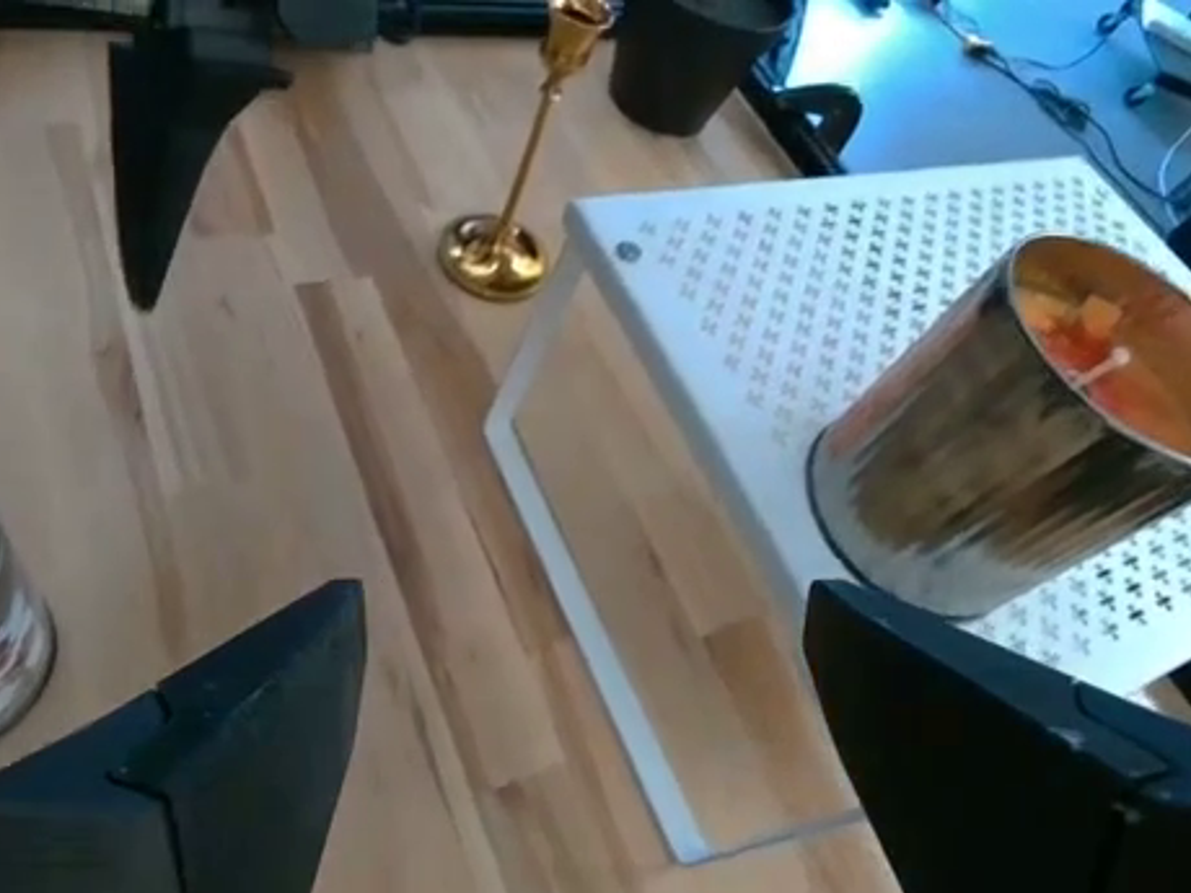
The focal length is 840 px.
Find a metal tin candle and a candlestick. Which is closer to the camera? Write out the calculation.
Metal tin candle: pixel (1068, 412), depth: about 19.0 cm
Candlestick: pixel (493, 257), depth: about 49.2 cm
Comparison: 19.0 < 49.2
Answer: metal tin candle
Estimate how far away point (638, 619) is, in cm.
40.6
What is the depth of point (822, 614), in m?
0.102
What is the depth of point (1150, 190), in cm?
270.5
